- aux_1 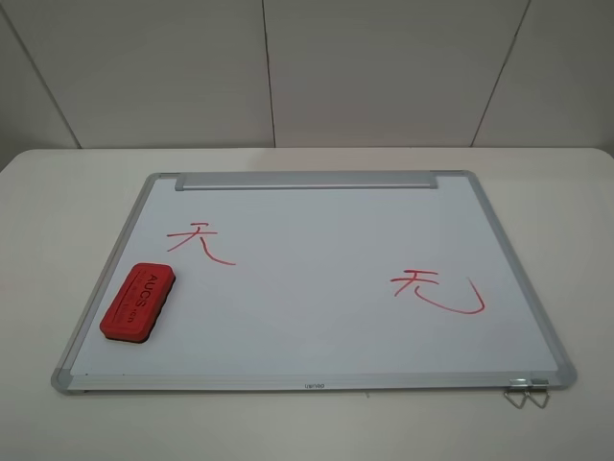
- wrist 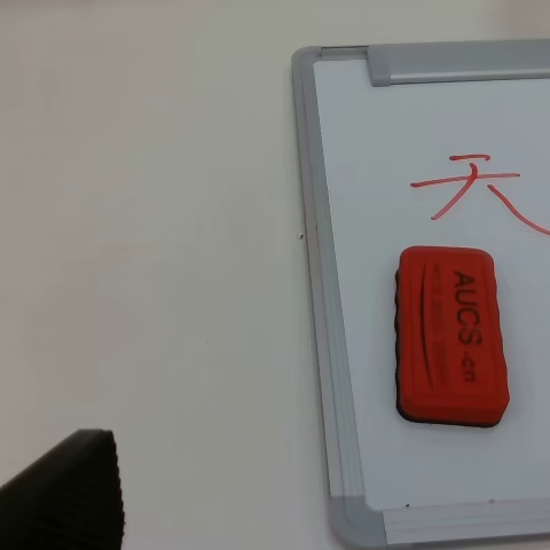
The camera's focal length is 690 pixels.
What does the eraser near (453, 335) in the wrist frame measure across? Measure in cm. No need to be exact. 6
